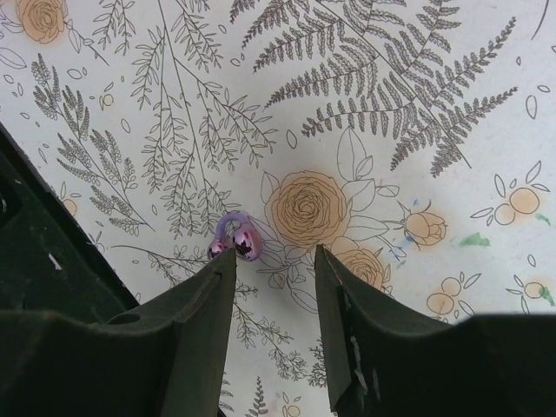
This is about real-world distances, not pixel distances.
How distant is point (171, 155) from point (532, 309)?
19.3 cm

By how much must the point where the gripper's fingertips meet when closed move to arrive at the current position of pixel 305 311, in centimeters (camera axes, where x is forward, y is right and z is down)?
(3.2, 1.6, 3.3)

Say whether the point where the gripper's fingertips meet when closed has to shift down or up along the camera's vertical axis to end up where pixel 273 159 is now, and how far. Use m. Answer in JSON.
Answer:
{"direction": "up", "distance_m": 0.045}

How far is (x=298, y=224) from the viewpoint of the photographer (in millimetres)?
174

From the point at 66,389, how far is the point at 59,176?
0.19 meters

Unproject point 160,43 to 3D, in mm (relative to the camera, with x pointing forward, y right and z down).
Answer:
(170, -59, -85)

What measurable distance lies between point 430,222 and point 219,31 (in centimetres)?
13.7

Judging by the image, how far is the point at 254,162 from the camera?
0.565 ft

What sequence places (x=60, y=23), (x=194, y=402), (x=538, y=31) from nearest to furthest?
(x=194, y=402)
(x=538, y=31)
(x=60, y=23)

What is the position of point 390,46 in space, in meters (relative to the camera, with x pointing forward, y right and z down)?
(0.152, 0.050, -0.074)

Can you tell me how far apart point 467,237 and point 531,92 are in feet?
0.22

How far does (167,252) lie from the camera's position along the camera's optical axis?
19.0cm

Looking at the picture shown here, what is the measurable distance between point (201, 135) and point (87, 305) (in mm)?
131

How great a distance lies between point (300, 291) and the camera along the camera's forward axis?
18.0cm

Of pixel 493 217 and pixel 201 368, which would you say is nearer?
pixel 201 368

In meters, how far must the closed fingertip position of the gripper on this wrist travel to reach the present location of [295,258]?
0.03

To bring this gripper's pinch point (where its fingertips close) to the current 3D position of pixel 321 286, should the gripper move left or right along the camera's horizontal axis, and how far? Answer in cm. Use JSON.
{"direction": "right", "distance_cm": 1.8}

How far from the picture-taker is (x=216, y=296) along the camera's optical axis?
0.10m

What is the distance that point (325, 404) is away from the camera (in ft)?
0.62

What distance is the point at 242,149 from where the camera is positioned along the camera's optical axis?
172mm

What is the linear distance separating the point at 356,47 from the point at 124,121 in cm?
12.3

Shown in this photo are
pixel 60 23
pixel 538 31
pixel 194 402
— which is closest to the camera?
pixel 194 402

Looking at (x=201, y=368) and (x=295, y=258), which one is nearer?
(x=201, y=368)

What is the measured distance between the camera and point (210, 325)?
9.5 cm

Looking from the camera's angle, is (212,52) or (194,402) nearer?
(194,402)

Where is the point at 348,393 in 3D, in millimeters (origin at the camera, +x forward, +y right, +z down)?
(80, 17, 43)

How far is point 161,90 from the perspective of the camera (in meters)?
0.17
